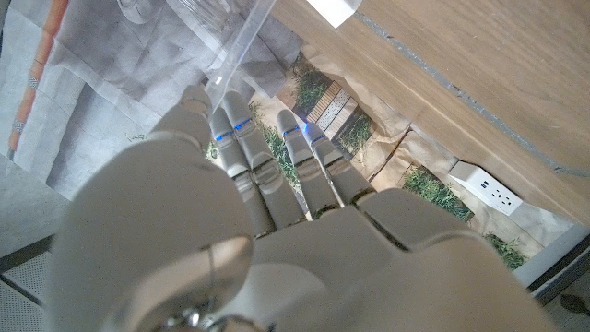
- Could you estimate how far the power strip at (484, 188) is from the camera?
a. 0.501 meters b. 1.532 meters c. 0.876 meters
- a. 0.501 meters
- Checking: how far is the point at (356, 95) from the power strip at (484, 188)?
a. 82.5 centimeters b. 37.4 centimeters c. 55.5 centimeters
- b. 37.4 centimeters
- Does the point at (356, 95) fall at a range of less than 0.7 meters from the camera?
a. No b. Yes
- b. Yes
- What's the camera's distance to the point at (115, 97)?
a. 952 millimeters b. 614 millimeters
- b. 614 millimeters
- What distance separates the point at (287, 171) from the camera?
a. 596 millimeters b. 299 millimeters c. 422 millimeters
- a. 596 millimeters
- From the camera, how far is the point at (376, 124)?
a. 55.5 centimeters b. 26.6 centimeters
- a. 55.5 centimeters
